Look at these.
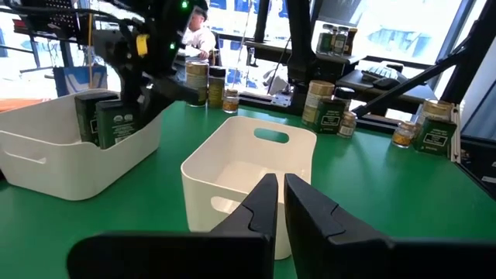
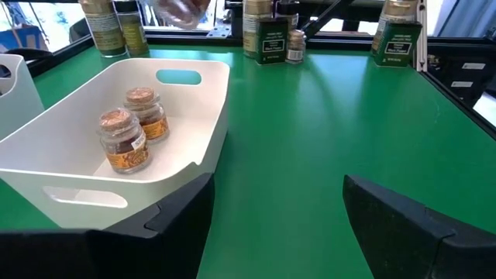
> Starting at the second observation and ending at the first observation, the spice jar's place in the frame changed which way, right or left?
right
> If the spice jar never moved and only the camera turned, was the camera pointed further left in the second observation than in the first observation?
no
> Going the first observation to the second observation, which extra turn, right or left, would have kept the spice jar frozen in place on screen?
left
